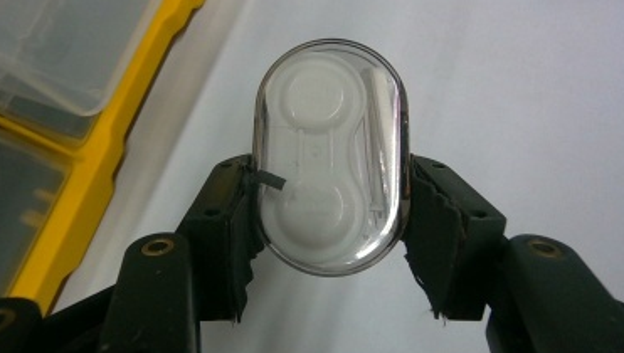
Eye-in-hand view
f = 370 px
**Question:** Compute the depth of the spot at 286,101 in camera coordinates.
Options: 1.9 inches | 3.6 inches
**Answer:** 3.6 inches

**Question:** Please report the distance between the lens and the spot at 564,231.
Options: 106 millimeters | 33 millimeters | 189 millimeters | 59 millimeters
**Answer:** 189 millimeters

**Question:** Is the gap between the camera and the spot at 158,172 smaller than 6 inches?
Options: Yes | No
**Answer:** No

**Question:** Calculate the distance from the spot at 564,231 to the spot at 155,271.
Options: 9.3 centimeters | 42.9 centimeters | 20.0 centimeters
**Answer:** 20.0 centimeters

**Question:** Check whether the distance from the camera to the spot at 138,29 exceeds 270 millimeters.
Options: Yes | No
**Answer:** No

